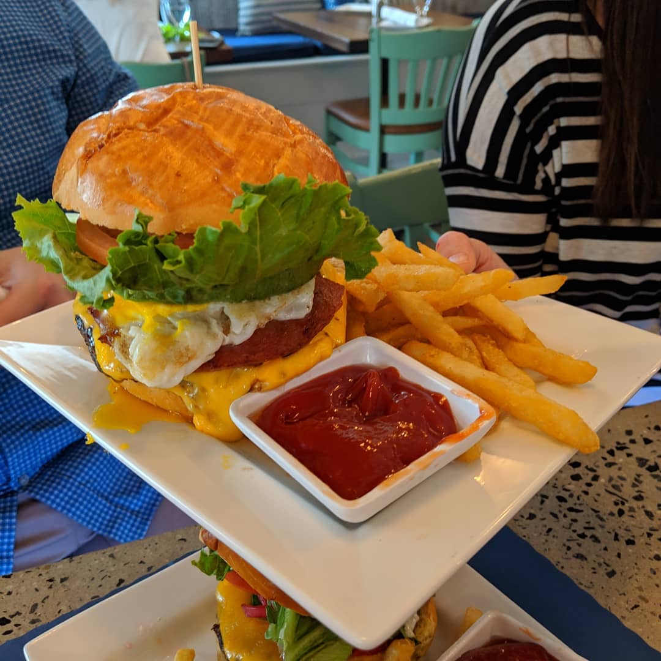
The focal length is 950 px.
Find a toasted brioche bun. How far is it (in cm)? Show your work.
Pixel: (182, 156)
Edge pixels: (55, 174), (321, 139)
Size in pixels = √((321 - 55)² + (174 - 139)²) = 268 px
Actual size ≈ 10.7 cm
Depth = focal length × actual size / size in pixels = 950 × 10.7 / 268 = 37.9 cm
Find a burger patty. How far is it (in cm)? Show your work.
Pixel: (258, 340)
Edge pixels: (88, 348), (330, 321)
Size in pixels = √((330 - 88)² + (348 - 321)²) = 244 px
Actual size ≈ 10.0 cm
Depth = focal length × actual size / size in pixels = 950 × 10.0 / 244 = 38.9 cm
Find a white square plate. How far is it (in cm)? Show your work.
Pixel: (402, 480)
Edge pixels: (247, 436), (495, 418)
Size in pixels = √((495 - 247)² + (436 - 418)²) = 249 px
Actual size ≈ 9.5 cm
Depth = focal length × actual size / size in pixels = 950 × 9.5 / 249 = 36.2 cm
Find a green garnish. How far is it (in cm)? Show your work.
Pixel: (216, 251)
Edge pixels: (29, 256), (378, 232)
Size in pixels = √((378 - 29)² + (256 - 232)²) = 350 px
Actual size ≈ 12.9 cm
Depth = focal length × actual size / size in pixels = 950 × 12.9 / 350 = 35.0 cm
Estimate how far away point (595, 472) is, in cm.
47.7
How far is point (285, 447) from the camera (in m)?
0.36
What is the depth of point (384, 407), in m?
0.38
